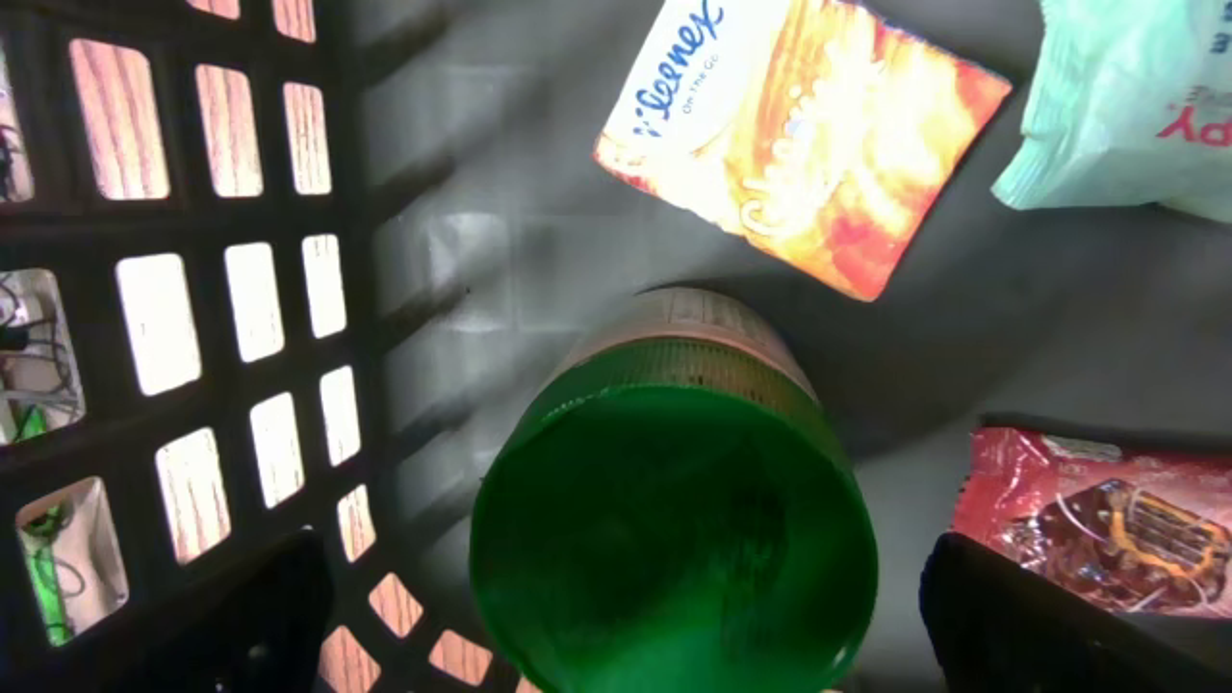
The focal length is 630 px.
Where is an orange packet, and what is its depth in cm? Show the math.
Location: (797, 122)
Opposite edges: (647, 44), (938, 193)
Apparent span = √((938 - 647)² + (193 - 44)²) = 327 px
Actual span ≈ 6.7 cm
Depth = focal length · actual span / apparent span = 630 · 6.7 / 327 = 12.9 cm
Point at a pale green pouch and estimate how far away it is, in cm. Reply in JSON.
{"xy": [1127, 122], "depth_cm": 12.8}
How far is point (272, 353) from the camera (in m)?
0.141
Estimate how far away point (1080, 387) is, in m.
0.162
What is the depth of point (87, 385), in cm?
10.2
